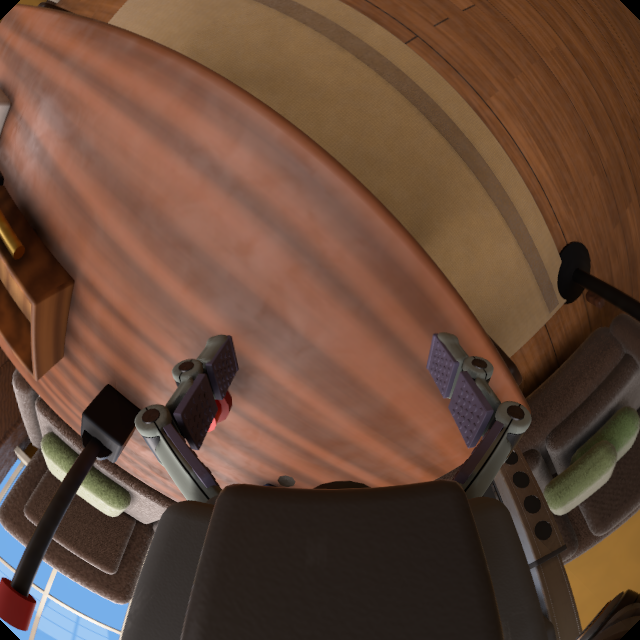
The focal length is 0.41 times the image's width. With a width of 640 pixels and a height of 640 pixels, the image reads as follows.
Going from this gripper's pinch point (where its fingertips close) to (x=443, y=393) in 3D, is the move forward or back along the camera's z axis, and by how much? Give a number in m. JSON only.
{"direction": "back", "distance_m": 0.022}

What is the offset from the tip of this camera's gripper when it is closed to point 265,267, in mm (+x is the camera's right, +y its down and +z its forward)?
(-45, -54, 42)

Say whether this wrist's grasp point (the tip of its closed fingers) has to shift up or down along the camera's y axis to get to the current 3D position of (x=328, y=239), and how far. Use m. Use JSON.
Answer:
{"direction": "up", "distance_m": 0.071}

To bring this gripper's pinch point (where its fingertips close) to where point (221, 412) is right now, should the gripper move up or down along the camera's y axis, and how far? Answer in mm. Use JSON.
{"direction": "down", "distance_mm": 58}

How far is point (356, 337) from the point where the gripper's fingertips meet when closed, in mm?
68

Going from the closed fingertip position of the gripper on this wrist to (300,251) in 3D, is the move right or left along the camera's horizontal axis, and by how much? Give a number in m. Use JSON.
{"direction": "left", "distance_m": 0.020}

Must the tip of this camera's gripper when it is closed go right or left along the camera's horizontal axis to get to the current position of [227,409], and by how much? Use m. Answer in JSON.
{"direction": "left", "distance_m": 0.081}

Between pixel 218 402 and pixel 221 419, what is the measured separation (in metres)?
0.02

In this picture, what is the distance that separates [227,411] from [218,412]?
0.43 inches

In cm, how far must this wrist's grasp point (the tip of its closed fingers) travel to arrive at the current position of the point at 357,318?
6.4

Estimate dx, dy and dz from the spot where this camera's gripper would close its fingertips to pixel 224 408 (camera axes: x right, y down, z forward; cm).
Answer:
(-8.3, 5.4, 5.5)

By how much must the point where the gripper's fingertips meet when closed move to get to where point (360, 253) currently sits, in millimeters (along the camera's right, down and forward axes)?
(21, -62, 36)

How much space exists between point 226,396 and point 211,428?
0.03m

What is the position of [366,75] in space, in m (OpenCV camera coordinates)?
(0.160, -0.842, 0.624)

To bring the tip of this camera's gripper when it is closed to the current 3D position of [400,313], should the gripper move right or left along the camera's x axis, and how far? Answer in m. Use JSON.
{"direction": "right", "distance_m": 0.054}

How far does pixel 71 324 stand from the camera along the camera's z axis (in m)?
0.21

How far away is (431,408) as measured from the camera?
0.781 ft

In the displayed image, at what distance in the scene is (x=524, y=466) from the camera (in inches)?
20.30

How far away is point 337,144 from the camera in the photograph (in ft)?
2.47

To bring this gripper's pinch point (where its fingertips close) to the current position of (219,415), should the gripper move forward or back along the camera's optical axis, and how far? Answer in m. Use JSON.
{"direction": "forward", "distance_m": 0.050}
